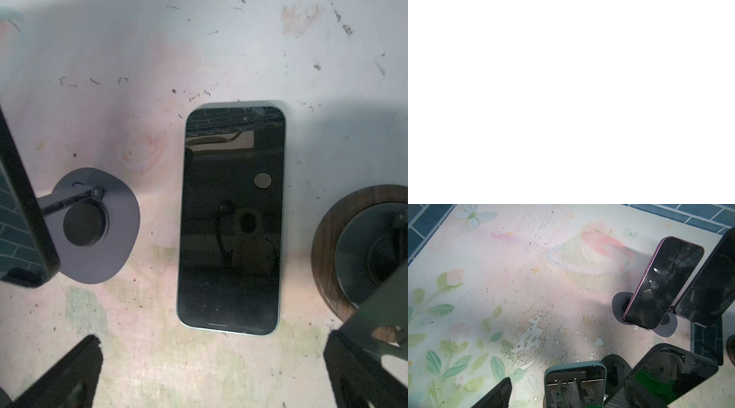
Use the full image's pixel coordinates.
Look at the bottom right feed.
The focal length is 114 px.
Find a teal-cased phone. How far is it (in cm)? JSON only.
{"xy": [575, 386], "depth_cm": 13.7}
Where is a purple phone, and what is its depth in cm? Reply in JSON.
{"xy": [662, 281], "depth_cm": 20.3}
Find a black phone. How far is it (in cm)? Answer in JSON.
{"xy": [664, 377], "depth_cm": 13.7}
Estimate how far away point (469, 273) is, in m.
0.29
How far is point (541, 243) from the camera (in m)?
0.33
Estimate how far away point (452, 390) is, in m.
0.22
